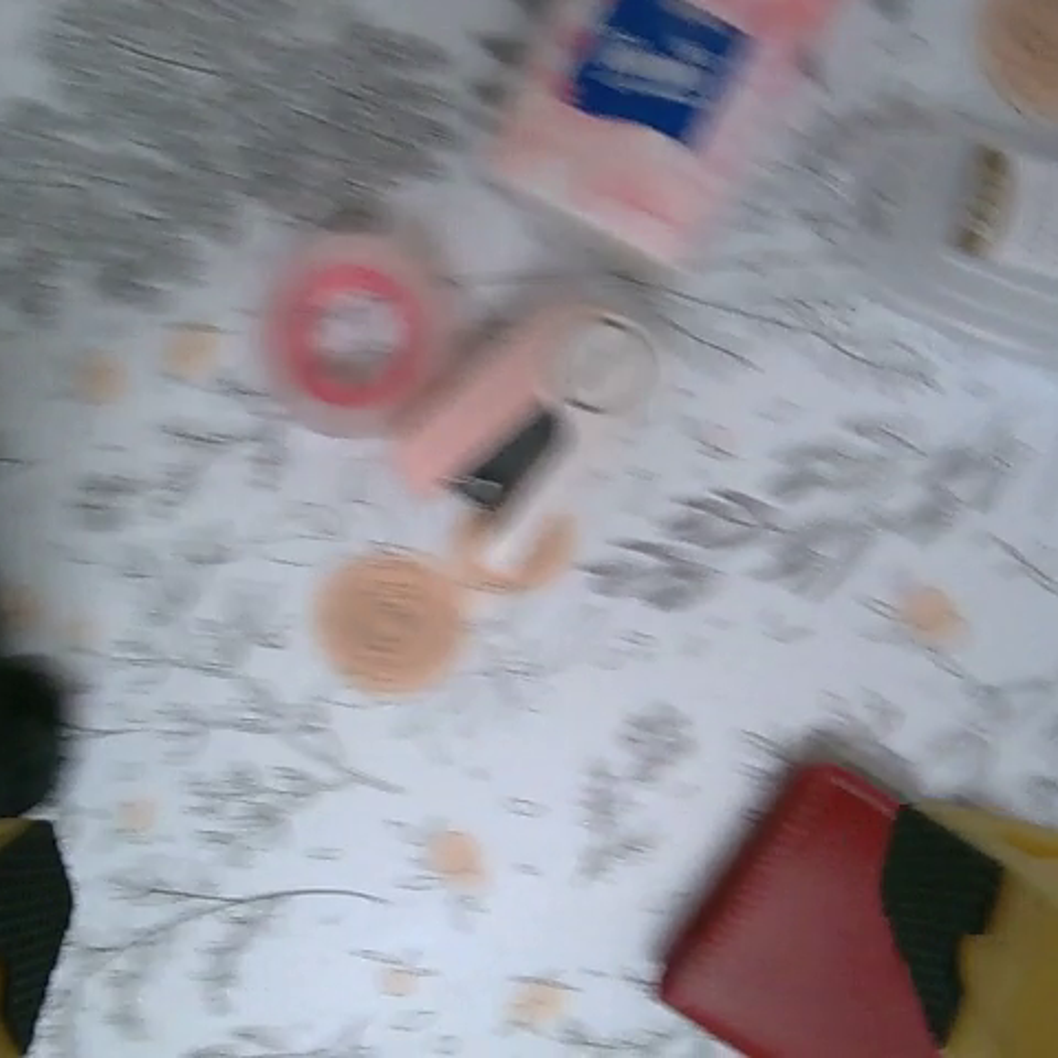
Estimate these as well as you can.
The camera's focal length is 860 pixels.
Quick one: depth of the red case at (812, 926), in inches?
8.3 inches
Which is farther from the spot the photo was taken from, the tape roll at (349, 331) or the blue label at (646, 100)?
the tape roll
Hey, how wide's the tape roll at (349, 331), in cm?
5.3 centimetres
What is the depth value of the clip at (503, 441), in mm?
199 millimetres
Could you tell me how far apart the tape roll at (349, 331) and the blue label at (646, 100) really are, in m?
0.089 metres
